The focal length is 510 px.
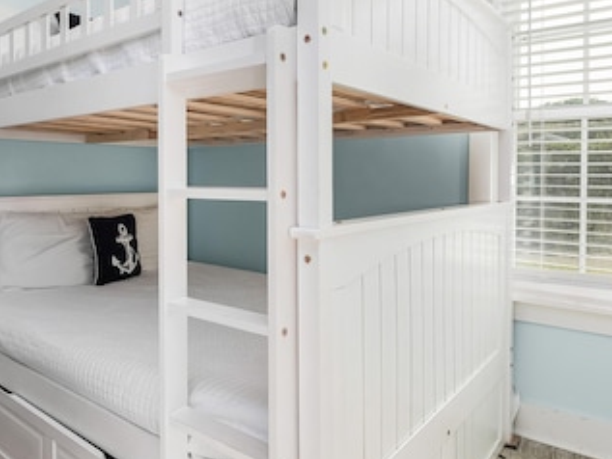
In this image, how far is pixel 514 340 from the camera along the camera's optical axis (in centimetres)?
231

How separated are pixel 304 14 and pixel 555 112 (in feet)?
5.28

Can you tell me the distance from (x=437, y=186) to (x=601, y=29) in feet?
2.84

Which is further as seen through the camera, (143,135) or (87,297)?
(143,135)

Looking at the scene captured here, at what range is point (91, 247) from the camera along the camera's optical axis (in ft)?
7.85

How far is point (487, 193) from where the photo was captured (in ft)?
7.52

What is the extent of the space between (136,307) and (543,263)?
1686 mm

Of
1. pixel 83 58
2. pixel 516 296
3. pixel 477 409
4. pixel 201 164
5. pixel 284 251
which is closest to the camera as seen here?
pixel 284 251

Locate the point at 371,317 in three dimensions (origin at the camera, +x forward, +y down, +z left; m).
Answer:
(1.18, 0.19, -0.14)

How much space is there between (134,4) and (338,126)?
884 mm

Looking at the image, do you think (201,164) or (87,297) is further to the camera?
(201,164)

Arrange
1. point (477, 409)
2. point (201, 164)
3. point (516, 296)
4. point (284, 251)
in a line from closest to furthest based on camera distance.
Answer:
point (284, 251)
point (477, 409)
point (516, 296)
point (201, 164)

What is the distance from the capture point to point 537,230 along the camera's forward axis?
230cm

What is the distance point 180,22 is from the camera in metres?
1.19

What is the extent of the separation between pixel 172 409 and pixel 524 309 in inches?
63.9

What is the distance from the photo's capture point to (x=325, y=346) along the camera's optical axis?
3.30ft

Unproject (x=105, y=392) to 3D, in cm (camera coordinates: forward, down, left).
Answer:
(137, 44, 55)

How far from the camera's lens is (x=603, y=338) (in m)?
2.15

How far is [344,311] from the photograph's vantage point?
1074mm

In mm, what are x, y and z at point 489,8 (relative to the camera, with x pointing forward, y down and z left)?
(1830, -783, -630)

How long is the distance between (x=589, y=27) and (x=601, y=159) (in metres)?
0.52

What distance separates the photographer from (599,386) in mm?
2173

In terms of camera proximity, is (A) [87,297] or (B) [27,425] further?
(A) [87,297]
